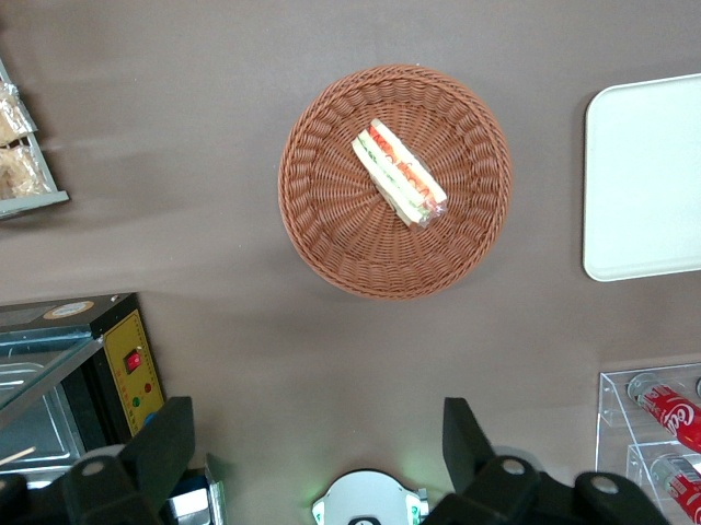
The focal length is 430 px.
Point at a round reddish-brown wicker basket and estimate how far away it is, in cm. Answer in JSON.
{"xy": [329, 218], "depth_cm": 58.7}
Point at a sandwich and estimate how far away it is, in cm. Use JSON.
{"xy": [399, 173], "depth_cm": 48.9}
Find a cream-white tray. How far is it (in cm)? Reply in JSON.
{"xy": [646, 175], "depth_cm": 57.4}
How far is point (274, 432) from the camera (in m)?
0.705
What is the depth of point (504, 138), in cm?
50.9
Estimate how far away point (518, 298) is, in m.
0.630
